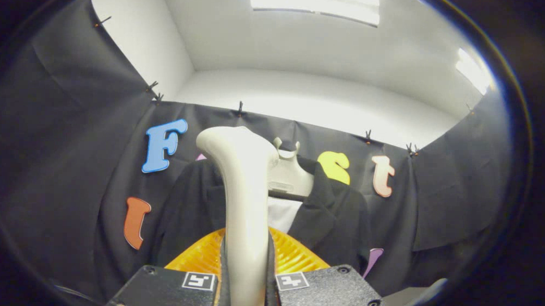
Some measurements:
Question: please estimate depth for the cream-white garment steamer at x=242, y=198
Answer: 4.4 inches

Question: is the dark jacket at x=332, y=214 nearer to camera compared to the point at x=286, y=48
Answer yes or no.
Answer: yes

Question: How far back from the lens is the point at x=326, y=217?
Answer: 10.0 inches

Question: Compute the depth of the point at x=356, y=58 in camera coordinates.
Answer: 58.9 inches

